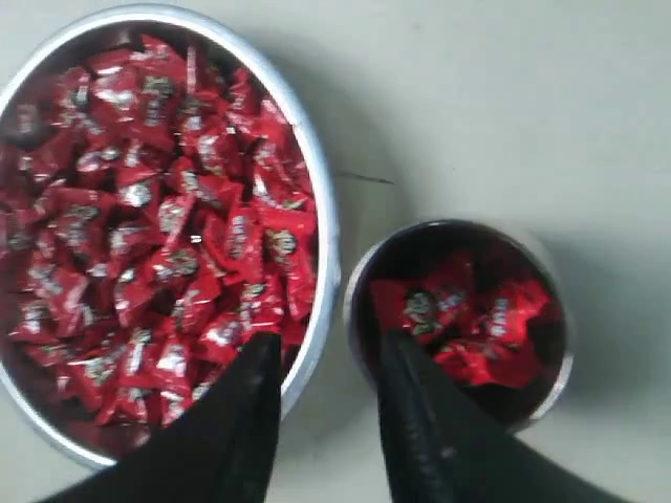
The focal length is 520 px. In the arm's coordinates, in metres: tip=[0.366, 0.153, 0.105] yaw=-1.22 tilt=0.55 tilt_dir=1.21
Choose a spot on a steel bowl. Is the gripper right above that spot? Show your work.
Steel bowl: at (64, 423)
Going straight down, the gripper lands at: (400, 325)
Gap right in the image ≈ -0.189 m
Gap up in the image ≈ -0.075 m
Image right, in the arm's axes = (cos(yaw), sin(yaw)) = (cos(-1.22), sin(-1.22)) = (0.344, -0.939)
Image up, in the arm's axes = (-sin(yaw), cos(yaw)) = (0.939, 0.344)
Move = gap right × image right + gap up × image up = -0.189 × (0.344, -0.939) + (-0.075) × (0.939, 0.344) = (-0.135, 0.152) m
Goal = tip + move = (0.366, 0.153) + (-0.135, 0.152) = (0.231, 0.305) m
Length of the move = √((-0.135)² + 0.152²) = 0.203 m
Lined up (within 0.02 m)? 0.203 ≥ 0.02, so no
